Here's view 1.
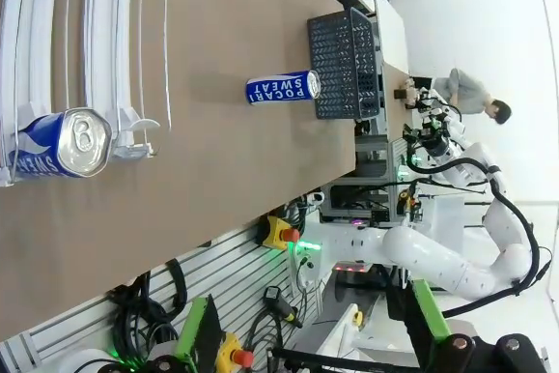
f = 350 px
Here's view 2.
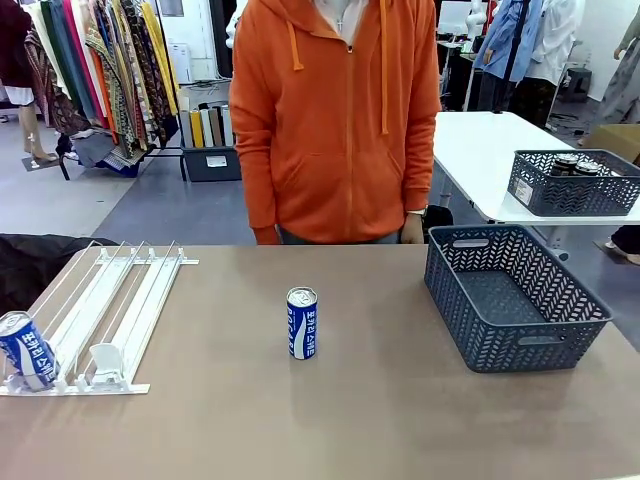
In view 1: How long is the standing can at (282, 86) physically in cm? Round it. 14
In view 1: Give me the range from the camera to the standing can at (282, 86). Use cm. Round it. 61
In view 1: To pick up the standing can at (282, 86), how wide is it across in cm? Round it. 5
